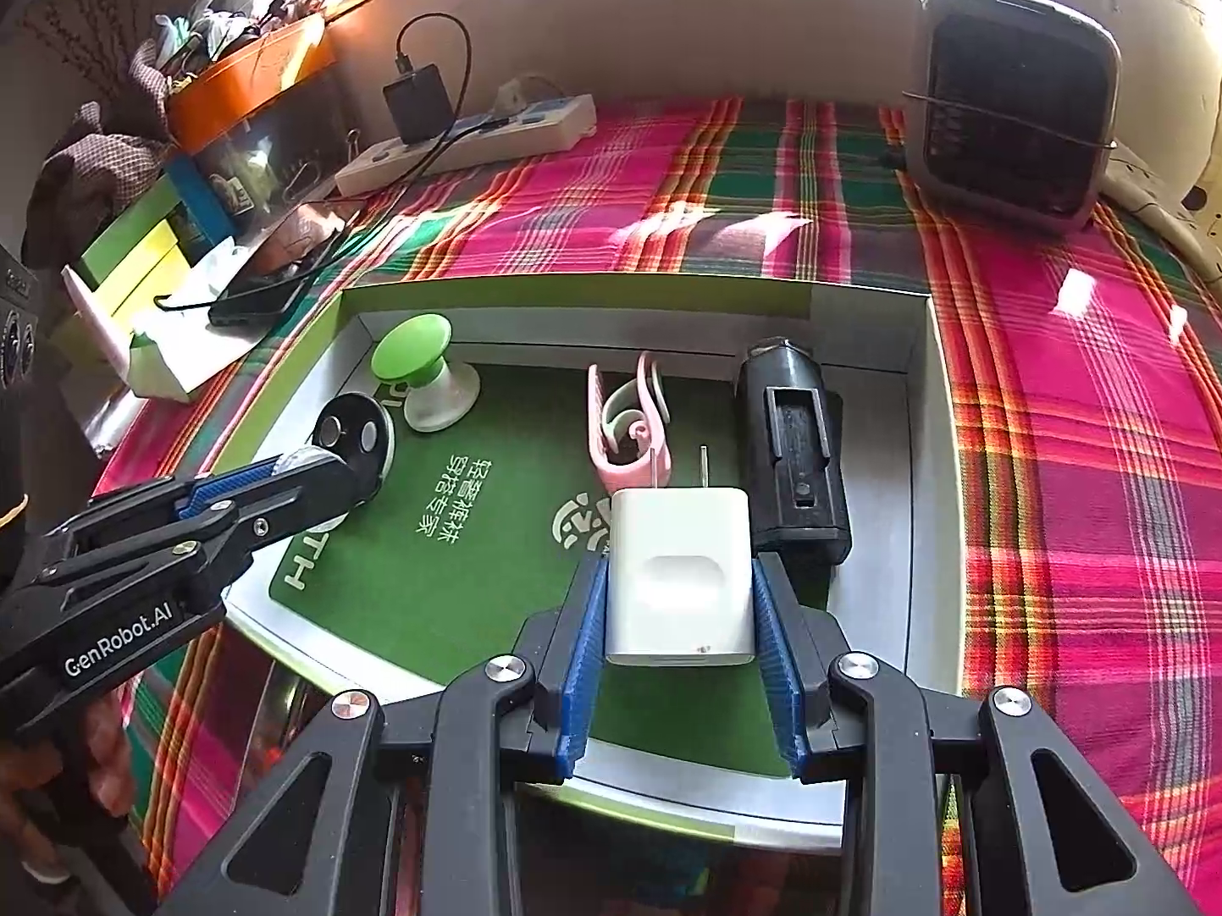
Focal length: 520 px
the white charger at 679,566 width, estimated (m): 0.031
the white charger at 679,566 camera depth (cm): 11.3
